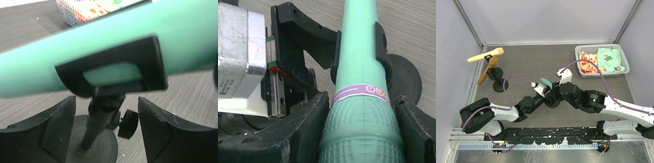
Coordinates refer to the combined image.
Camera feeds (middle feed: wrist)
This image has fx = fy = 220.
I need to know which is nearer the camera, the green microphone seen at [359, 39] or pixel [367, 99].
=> Pixel [367, 99]
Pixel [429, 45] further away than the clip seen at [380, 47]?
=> Yes
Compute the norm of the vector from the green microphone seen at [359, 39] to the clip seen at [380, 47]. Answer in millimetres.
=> 16 millimetres
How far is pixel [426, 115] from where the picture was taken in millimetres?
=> 99 millimetres
